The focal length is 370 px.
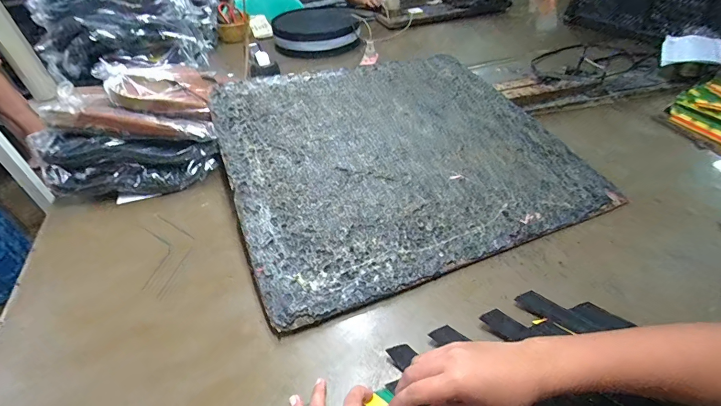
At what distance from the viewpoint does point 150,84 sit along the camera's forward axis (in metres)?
0.698

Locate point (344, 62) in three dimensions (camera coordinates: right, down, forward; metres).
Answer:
(-0.056, -0.474, 1.249)

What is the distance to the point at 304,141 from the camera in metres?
0.652

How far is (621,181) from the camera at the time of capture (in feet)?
2.085

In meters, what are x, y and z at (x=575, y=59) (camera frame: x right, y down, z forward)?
(0.519, -0.346, 0.891)

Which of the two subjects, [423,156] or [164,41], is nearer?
[423,156]

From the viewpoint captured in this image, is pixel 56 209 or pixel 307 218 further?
pixel 56 209

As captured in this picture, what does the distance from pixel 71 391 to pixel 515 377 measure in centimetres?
47.5

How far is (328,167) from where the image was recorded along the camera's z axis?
61.0 cm

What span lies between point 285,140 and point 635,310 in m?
0.564

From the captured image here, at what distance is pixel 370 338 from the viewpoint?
1.446 feet

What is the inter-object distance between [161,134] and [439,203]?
0.484 metres

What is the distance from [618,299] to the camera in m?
0.467

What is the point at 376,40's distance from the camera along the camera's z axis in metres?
1.677

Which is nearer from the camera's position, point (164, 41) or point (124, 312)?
point (124, 312)

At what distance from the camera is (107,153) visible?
0.637 meters

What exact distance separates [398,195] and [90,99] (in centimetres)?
59.5

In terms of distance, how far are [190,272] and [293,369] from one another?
22.0 cm

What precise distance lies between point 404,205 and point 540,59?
0.673m

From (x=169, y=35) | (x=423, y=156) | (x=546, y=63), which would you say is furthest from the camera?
(x=546, y=63)

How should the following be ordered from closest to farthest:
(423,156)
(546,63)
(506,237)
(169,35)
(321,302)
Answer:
(321,302)
(506,237)
(423,156)
(169,35)
(546,63)

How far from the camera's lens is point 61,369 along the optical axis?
17.07 inches

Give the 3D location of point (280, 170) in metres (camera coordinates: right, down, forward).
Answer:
(-0.130, -0.053, 0.602)
